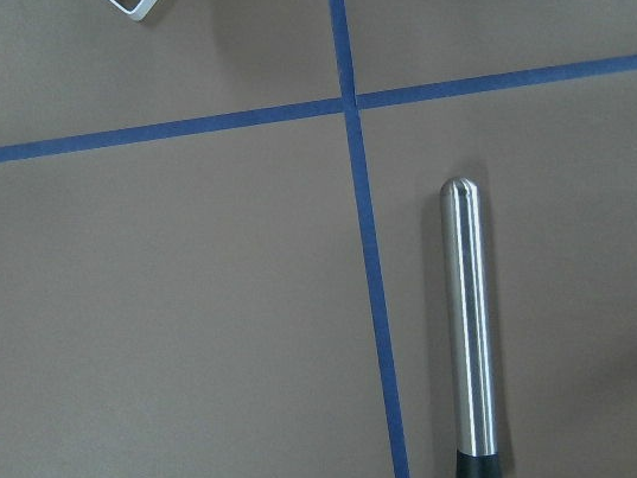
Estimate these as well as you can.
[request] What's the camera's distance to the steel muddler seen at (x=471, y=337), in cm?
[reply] 35.1 cm
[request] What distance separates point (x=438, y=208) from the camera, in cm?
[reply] 36.1 cm
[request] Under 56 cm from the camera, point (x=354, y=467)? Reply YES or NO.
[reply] YES
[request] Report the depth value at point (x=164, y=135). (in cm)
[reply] 35.7 cm
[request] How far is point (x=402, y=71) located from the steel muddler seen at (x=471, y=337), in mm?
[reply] 175 mm
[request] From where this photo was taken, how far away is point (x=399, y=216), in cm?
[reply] 36.1 cm
